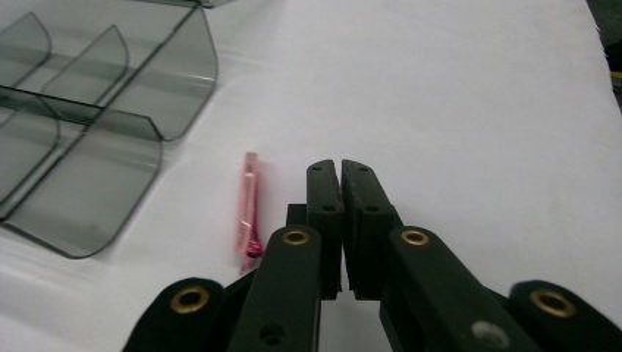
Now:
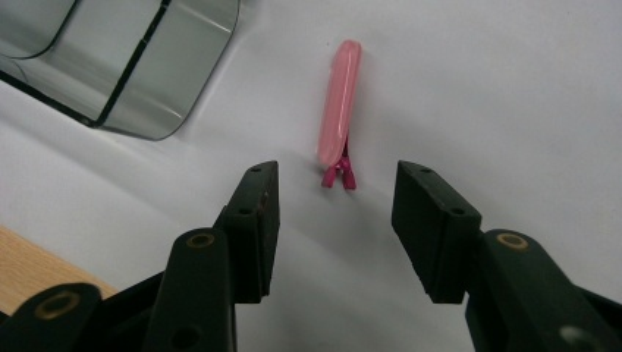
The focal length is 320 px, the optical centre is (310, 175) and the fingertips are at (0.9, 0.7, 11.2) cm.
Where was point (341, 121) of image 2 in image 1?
[250, 212]
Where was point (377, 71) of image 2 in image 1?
[280, 173]
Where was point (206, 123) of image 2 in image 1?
[131, 244]
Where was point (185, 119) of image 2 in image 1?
[110, 242]
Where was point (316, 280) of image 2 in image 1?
out of view
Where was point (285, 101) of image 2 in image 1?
[203, 211]
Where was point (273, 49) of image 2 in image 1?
[192, 175]
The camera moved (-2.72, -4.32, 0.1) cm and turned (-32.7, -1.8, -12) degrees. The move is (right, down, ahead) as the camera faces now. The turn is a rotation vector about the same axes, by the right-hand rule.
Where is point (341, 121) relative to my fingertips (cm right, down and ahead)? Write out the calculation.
Same point in image 1: (250, 212)
Lens distortion: small
Corrected for the turn = (250, 212) rotated by (32.7, 1.8, 12) degrees = (268, 5)
Parallax in y = 5 - 121 = -116 px
Pixels from centre = 5 - 175 = -170 px
Depth = (focal length * move down - pixels from centre * move ahead) / parallax = (320 * (-4.32) - (-170) * 0.1) / (-116) = (-1382.4 - (-17)) / (-116) = -1365.4 / (-116) = 11.8 cm
Right of the camera = (x - centre x) * depth / focal length = (341 - 310) * 11.8 / 320 = 1.1 cm
Down from the camera = (y - centre y) * depth / focal length = (121 - 175) * 11.8 / 320 = -2.0 cm
From the fingertips = (right, down, depth) - fingertips = (1.1, -2.0, 11.8) - (0.9, 0.7, 11.2) = (0.2, -2.7, 0.6) cm
Would the fingertips close on that exact spot? no
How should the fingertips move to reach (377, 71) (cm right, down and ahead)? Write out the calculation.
Same point in image 1: (280, 173)
Lens distortion: small
Corrected for the turn = (280, 173) rotated by (32.7, 1.8, 12) degrees = (309, -38)
Parallax in y = -38 - 71 = -109 px
Pixels from centre = -38 - 175 = -213 px
Depth = (focal length * move down - pixels from centre * move ahead) / parallax = (320 * (-4.32) - (-213) * 0.1) / (-109) = (-1382.4 - (-21.3)) / (-109) = -1361.1 / (-109) = 12.5 cm
Right of the camera = (x - centre x) * depth / focal length = (377 - 310) * 12.5 / 320 = 2.6 cm
Down from the camera = (y - centre y) * depth / focal length = (71 - 175) * 12.5 / 320 = -4.1 cm
From the fingertips = (right, down, depth) - fingertips = (2.6, -4.1, 12.5) - (0.9, 0.7, 11.2) = (1.7, -4.8, 1.3) cm
Would the fingertips close on that exact spot? no
